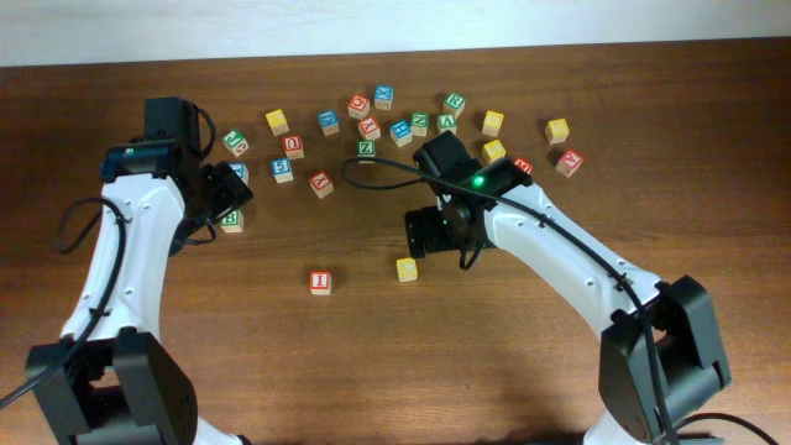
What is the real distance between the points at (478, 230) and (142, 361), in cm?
35.3
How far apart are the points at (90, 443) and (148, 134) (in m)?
0.33
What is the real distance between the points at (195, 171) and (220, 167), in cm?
17.5
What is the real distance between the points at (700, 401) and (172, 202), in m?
0.51
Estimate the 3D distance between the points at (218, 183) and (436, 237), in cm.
30.1
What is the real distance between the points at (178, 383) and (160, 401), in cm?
3.9
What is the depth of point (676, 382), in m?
0.47
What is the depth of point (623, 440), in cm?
57.8
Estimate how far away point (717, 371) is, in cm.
47.5
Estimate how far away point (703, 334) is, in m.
0.46
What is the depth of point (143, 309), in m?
0.46
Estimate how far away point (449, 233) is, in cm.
73.3
